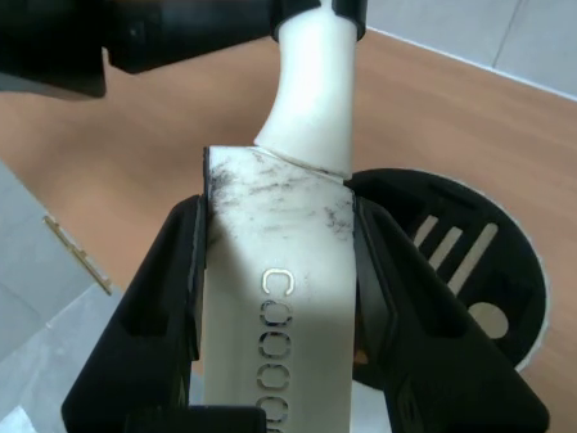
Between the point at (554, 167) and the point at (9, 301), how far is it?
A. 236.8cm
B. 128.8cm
B. 128.8cm

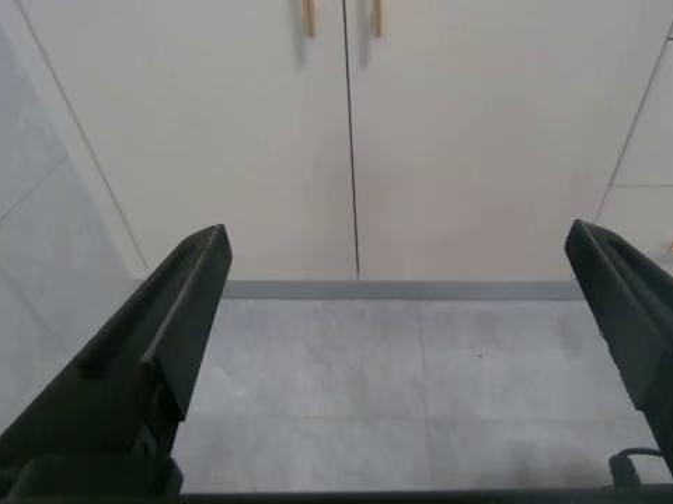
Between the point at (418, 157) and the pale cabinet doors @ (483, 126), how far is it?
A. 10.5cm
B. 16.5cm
A. 10.5cm

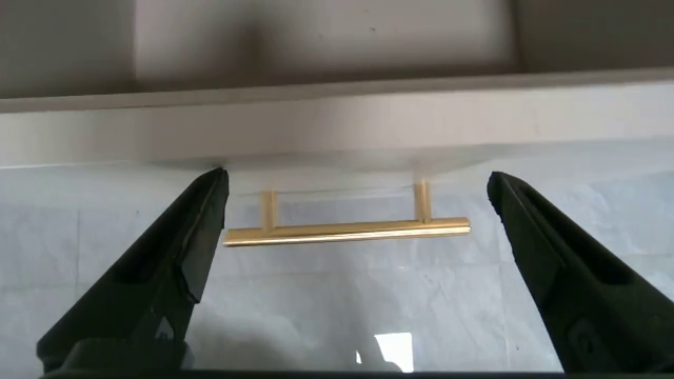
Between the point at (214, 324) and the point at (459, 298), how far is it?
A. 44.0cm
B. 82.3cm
A. 44.0cm

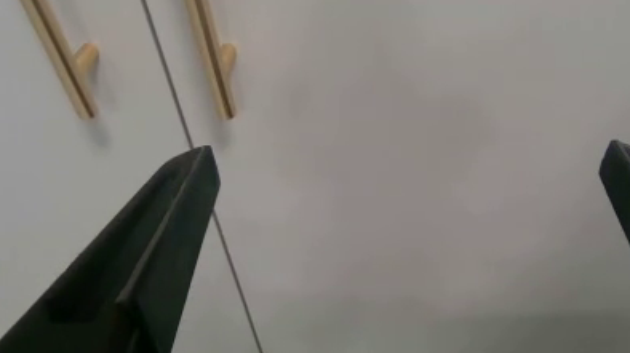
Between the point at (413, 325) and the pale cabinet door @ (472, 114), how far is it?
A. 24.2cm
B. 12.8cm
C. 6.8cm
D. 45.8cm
A. 24.2cm

